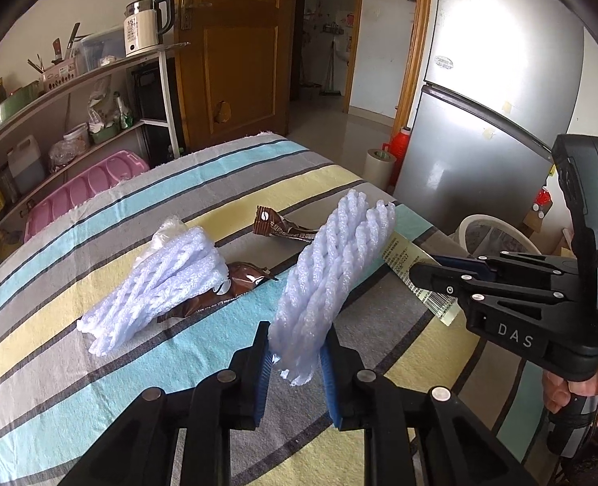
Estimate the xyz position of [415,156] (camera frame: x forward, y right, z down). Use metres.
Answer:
(0.731, 0.388, -0.297)

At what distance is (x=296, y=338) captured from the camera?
0.104 metres

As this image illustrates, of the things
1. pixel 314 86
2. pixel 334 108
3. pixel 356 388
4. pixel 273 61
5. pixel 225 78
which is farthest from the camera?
pixel 314 86

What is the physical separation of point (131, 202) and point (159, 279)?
0.620ft

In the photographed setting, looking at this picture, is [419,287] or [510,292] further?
[419,287]

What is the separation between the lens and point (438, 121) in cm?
61.1

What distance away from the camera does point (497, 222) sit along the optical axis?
34.7 cm

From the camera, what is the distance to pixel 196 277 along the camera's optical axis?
0.120 m

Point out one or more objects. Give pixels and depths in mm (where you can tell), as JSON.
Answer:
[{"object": "silver fridge", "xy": [482, 123], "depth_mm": 517}, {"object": "striped tablecloth", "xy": [78, 385]}, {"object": "white foam net sleeve", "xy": [333, 272]}, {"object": "brown wrapper", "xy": [236, 286], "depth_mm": 162}]

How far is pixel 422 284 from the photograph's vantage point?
0.157 metres

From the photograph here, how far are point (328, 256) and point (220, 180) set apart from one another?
205 mm

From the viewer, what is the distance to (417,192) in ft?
2.633

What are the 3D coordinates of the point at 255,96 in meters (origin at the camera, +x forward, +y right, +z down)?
(1.241, -0.248, -0.854)

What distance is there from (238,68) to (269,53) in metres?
0.253

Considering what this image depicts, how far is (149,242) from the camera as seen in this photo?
202mm

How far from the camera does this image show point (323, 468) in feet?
0.297

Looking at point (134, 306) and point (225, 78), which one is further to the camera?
point (225, 78)

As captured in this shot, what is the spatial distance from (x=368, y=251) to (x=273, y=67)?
60.31 inches
